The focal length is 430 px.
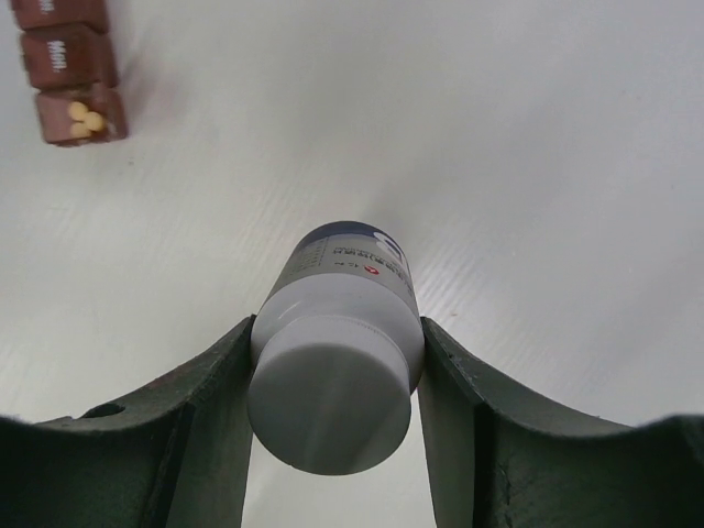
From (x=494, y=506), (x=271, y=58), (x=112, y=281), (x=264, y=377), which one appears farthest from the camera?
(x=112, y=281)

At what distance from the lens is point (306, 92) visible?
0.780ft

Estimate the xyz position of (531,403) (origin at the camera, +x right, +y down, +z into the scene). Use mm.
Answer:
(33, 25, 78)

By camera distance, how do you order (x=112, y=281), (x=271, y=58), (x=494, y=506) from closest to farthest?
(x=494, y=506), (x=271, y=58), (x=112, y=281)

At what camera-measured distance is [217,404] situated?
89 millimetres

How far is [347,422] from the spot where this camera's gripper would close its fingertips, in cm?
5.1

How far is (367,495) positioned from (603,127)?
0.264 m

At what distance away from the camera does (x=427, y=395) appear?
0.123 meters

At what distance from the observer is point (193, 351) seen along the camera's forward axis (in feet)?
0.891

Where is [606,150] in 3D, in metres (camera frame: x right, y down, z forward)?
(0.139, -0.064, 0.233)

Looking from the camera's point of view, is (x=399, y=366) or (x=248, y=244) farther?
(x=248, y=244)

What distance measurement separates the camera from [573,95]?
0.229 metres

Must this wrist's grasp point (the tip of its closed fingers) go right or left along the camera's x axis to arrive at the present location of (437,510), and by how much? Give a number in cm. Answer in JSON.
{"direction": "right", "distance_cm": 2.6}

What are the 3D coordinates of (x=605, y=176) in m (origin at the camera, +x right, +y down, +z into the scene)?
(0.140, -0.050, 0.236)

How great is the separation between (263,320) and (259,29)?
18.7 cm

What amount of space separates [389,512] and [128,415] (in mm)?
264

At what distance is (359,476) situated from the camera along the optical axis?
28.1cm

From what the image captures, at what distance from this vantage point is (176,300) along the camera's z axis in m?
0.266

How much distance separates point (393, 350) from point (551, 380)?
0.654 ft

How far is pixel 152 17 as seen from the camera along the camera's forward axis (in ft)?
0.772

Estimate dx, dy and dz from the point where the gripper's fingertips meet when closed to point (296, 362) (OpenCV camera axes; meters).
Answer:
(-0.009, 0.001, -0.053)

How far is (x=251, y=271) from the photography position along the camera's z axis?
0.850ft

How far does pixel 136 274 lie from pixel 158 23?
0.144 m

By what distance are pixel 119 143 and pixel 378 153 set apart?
152mm

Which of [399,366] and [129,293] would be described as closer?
[399,366]

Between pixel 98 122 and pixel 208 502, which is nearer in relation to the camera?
pixel 208 502

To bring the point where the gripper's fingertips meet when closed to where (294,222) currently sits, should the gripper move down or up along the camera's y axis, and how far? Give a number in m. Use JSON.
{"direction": "up", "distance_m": 0.046}
